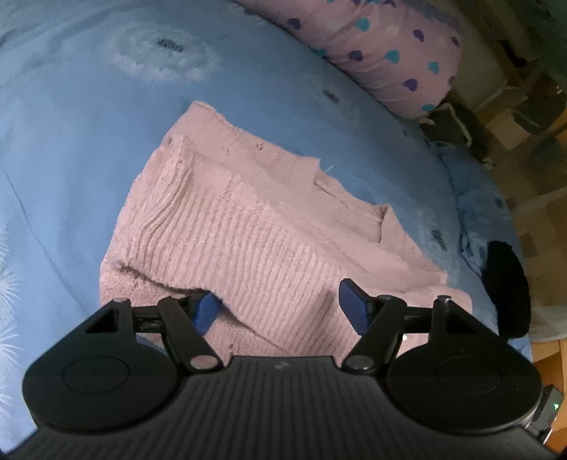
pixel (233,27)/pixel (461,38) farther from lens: pixel (461,38)
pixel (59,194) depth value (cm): 14.0
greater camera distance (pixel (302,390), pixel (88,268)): pixel (88,268)
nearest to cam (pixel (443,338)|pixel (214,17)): pixel (443,338)
